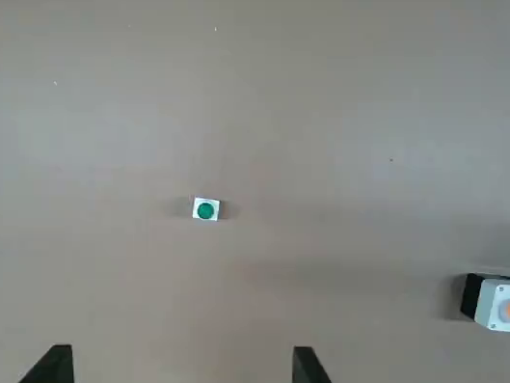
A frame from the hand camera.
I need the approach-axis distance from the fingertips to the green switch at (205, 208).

About 38.8 cm, forward only.

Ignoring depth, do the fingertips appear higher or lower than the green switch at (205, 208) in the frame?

The fingertips are lower in the frame.

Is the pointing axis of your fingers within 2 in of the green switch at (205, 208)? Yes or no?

Yes.

